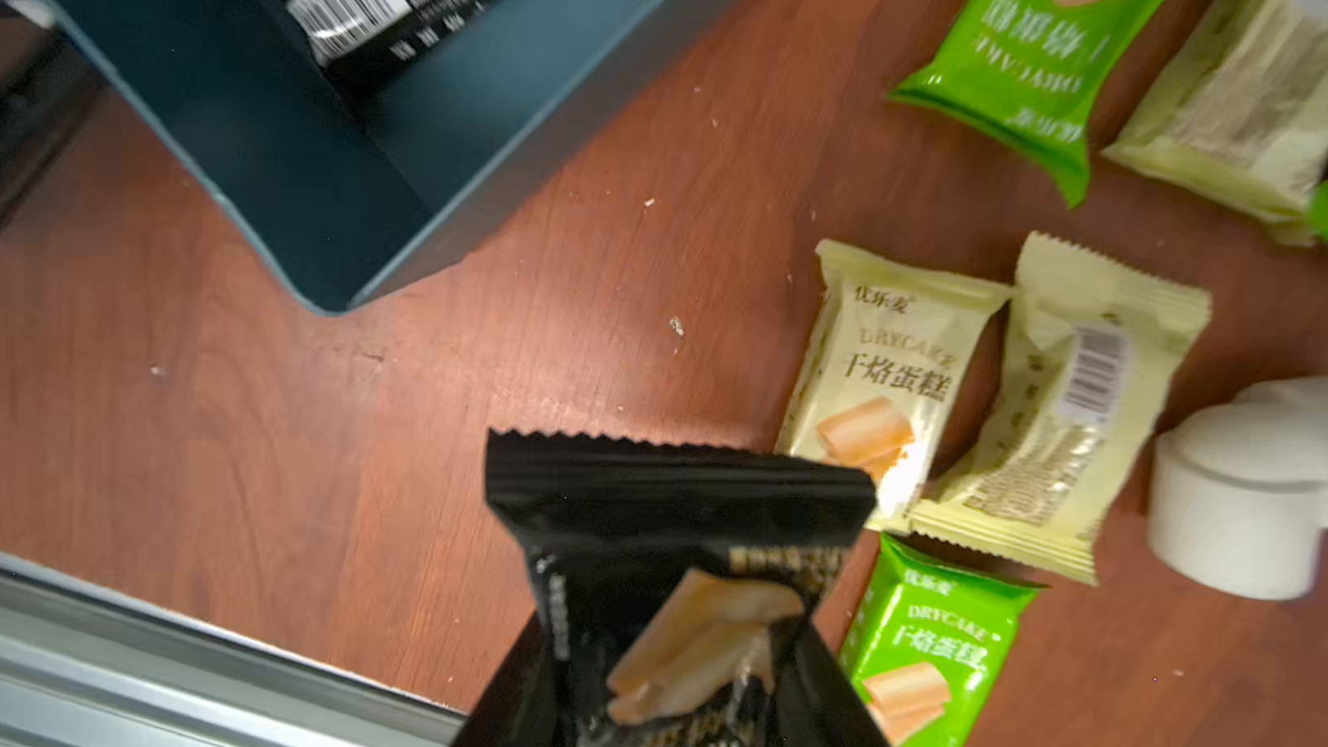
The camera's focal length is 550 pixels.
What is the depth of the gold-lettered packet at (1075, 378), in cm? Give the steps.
Real size ≈ 8.1 cm
Edges: (1001, 554), (1123, 266)
Size in the image = √((1123 − 1001)² + (554 − 266)²) = 313 px
Distance = focal length × real size ÷ size in the image = 550 × 8.1 ÷ 313 = 14.2 cm
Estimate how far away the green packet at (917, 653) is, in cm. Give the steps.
Real size ≈ 4.7 cm
Edges: (850, 629), (994, 681)
Size in the image = √((994 − 850)² + (681 − 629)²) = 153 px
Distance = focal length × real size ÷ size in the image = 550 × 4.7 ÷ 153 = 16.9 cm
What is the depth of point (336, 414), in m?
0.184
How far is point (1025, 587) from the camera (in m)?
0.167
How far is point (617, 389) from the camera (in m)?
0.176
